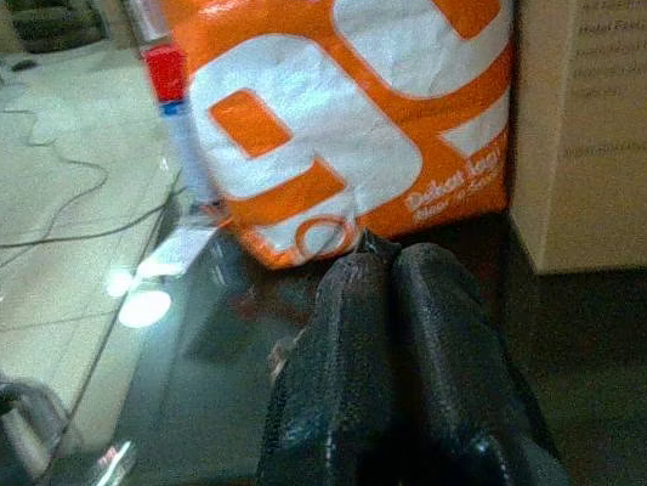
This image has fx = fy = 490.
By my estimate, the tall brown cardboard box @ column 629, row 90 is 300 mm from the camera.
The spot at column 333, row 246 sits 444 mm from the camera.
The picture puts the spot at column 164, row 365 at a depth of 421 mm.
The distance between the lens and the spot at column 353, row 195 is 416 mm.
The range from the camera to the spot at column 437, row 272 is 81 mm.
